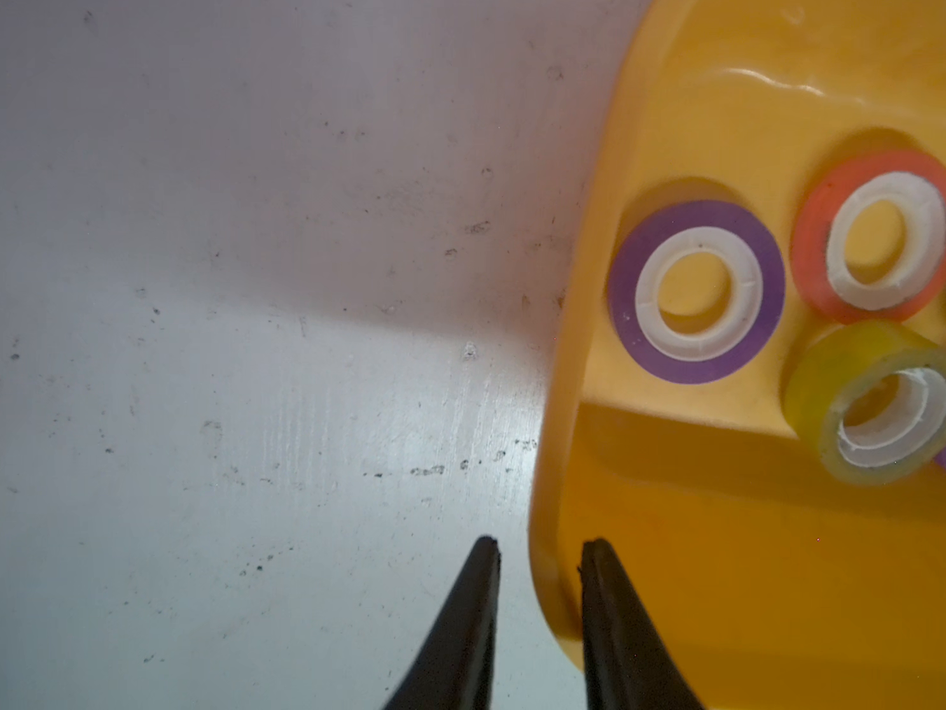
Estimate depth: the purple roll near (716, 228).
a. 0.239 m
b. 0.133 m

b

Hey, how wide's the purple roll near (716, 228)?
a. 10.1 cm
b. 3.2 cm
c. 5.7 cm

c

